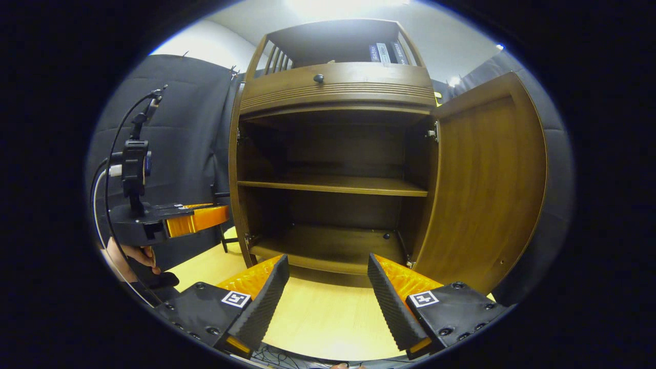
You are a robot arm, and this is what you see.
Input: How far is the spot at x=290, y=95 from me, looking through this camera?
[1] 23 inches [2] 13 inches [3] 8 inches
Output: [2]
Input: Which sits further from the lens, the bottom shelf located at x=328, y=246 or the brown wooden shoe cabinet located at x=333, y=89?
[1] the bottom shelf [2] the brown wooden shoe cabinet
Output: [1]
Input: what is distance of the spot at x=410, y=119 to the camera
[1] 15 inches [2] 10 inches
Output: [1]
Input: From this vantage point, how far off is the spot at x=340, y=99?
[1] 56 inches [2] 13 inches [3] 26 inches
Output: [2]
Input: How much distance separates the camera from the spot at x=302, y=239?
[1] 24 inches [2] 41 inches [3] 14 inches
Output: [1]
Input: Checking: how far is the spot at x=357, y=246 from my camera right now?
[1] 12 inches [2] 7 inches [3] 22 inches
Output: [3]
Input: The spot at x=232, y=173 is less than 36 inches from camera, true?
[1] No [2] Yes
Output: [2]
Input: Roughly how far is the brown wooden shoe cabinet located at x=333, y=89 from the bottom shelf located at x=328, y=246 in the actual scene?
[1] 103 inches [2] 22 inches [3] 10 inches [4] 48 inches
Output: [2]
